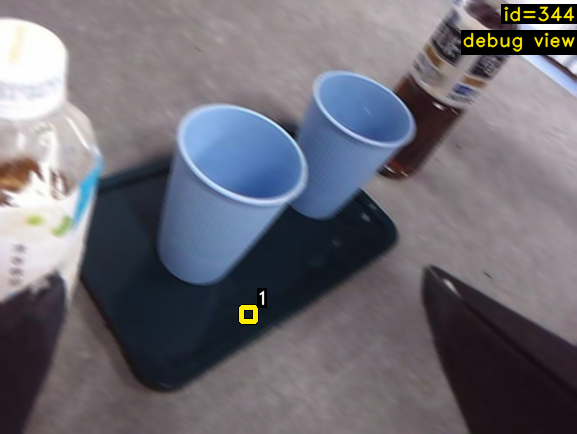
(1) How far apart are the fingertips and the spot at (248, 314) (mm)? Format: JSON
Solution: {"estimate_mm": 253}
